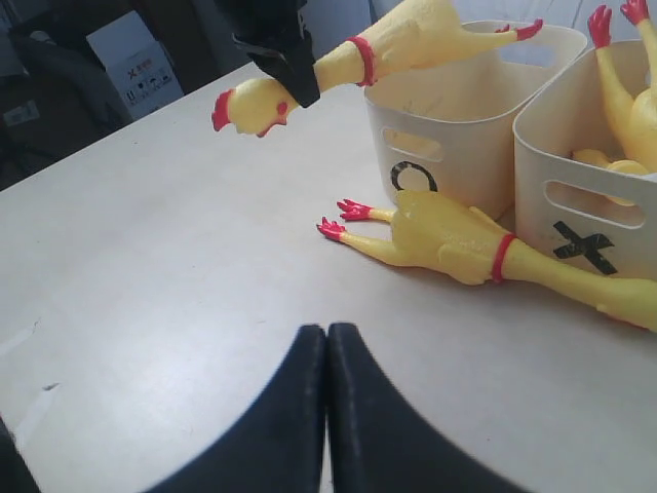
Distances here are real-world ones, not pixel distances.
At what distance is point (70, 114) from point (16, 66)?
24.6cm

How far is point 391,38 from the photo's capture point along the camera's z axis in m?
0.468

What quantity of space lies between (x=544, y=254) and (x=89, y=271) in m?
0.531

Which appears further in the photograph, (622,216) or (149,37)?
(149,37)

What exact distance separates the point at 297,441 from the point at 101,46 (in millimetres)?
1772

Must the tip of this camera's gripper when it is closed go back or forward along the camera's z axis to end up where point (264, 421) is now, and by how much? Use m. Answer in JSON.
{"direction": "back", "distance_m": 0.044}

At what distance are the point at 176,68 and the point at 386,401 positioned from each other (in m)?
1.953

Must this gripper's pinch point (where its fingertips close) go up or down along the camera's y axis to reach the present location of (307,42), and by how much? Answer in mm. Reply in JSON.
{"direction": "up", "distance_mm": 180}

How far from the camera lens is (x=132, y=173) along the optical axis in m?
0.821

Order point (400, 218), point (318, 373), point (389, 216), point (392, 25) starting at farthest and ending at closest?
point (389, 216) → point (400, 218) → point (392, 25) → point (318, 373)

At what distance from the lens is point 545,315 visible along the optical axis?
46.2cm

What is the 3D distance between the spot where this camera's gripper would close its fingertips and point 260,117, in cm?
34.0

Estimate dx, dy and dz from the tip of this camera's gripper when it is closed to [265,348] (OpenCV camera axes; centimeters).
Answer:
(-6.0, 8.9, 37.4)

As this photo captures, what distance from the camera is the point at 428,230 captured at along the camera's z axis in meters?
0.489

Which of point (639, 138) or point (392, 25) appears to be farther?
point (639, 138)

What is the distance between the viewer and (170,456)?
0.427 meters

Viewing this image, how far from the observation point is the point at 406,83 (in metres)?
0.625

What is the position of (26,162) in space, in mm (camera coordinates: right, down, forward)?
(-1156, -238, 1962)

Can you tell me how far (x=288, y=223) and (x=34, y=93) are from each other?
1.769m

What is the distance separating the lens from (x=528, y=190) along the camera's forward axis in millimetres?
452

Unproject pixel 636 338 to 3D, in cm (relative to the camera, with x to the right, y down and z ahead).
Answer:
(26.0, 9.5, 42.8)

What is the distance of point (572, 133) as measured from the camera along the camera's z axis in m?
0.559

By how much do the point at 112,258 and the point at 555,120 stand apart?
1.799ft

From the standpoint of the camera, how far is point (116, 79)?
164.4cm

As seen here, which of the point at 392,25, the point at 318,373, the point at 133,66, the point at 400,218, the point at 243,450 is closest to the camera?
the point at 243,450

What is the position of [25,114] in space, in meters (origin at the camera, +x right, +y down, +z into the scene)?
(-1.152, -0.421, 1.948)

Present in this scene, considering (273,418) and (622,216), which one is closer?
(273,418)
